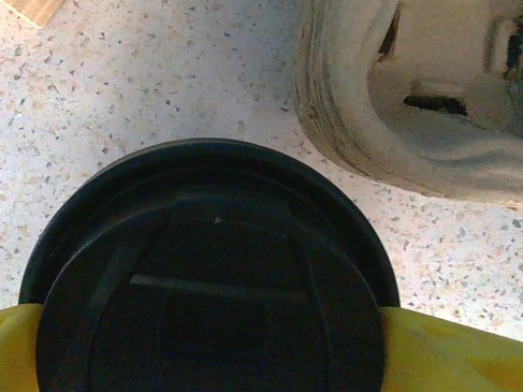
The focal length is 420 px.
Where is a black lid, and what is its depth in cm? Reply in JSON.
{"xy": [197, 275], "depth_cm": 8.1}
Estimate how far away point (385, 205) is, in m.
0.198
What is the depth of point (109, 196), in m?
0.093
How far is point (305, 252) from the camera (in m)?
0.080
